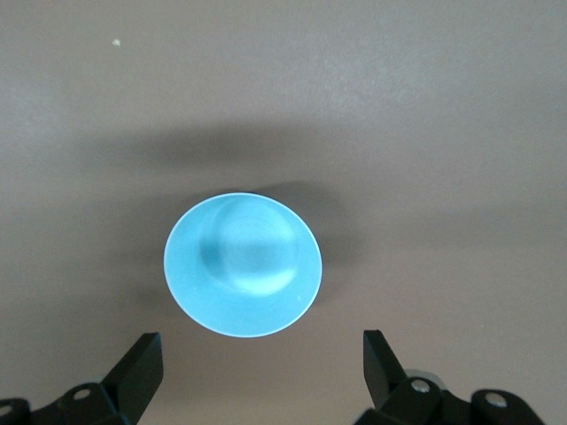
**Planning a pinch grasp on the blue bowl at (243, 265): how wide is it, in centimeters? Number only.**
12.3

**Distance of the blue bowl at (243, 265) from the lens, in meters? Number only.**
0.312

